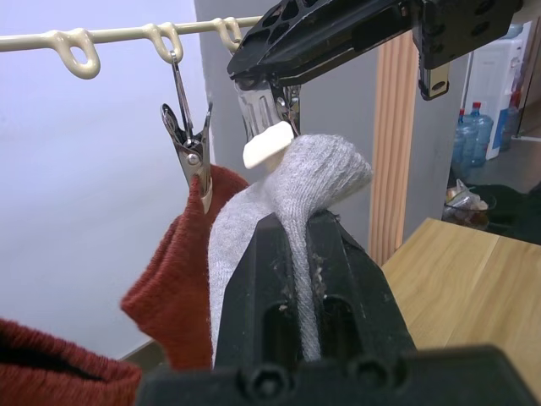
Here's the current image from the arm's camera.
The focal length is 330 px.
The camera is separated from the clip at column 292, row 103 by 14.1 centimetres.
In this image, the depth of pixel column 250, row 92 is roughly 14.0 centimetres.
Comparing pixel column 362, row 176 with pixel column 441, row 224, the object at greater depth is pixel column 441, row 224.
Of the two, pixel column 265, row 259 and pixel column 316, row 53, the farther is pixel column 316, row 53.
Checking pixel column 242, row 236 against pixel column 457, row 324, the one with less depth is pixel column 242, row 236.
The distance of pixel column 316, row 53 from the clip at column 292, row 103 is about 2.2 centimetres.
